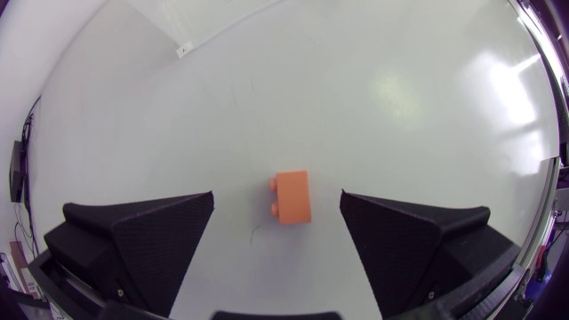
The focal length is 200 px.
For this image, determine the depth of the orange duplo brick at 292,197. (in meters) ~0.115 m
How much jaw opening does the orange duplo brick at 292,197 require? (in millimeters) ~21 mm
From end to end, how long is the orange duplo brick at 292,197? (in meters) ~0.032 m
